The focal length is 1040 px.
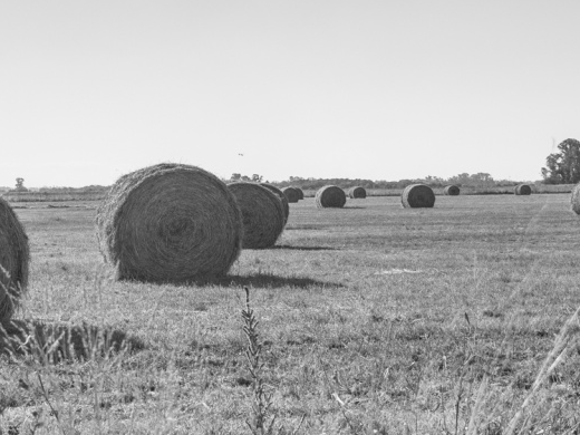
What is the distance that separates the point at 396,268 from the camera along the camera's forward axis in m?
18.1

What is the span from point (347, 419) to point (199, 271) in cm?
1374

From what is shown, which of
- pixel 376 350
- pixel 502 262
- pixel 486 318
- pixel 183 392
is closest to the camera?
pixel 183 392

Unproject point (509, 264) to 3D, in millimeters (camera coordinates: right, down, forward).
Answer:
(3763, 823, 18136)

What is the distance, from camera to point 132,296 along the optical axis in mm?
14399

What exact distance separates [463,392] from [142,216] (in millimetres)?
11856

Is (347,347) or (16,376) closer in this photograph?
(16,376)

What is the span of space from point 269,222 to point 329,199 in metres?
27.3

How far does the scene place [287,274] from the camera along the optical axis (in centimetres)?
1713

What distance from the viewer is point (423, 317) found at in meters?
11.5

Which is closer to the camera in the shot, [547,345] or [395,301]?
[547,345]

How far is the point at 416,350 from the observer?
30.1ft

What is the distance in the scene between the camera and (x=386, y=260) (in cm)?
1973

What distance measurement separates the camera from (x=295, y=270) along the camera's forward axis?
17.9 metres

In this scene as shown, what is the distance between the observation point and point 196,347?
958cm

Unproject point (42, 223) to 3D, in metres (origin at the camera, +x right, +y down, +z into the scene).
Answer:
(-9.09, 0.22, 37.88)

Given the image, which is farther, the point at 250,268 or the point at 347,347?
the point at 250,268

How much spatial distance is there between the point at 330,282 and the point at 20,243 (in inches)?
201

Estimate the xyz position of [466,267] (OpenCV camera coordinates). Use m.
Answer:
(3.01, 0.85, 17.93)

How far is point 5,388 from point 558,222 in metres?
28.9

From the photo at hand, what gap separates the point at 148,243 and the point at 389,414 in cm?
1178

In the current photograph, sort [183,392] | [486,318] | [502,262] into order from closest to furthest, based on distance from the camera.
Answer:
[183,392] < [486,318] < [502,262]

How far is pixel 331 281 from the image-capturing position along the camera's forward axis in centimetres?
1575
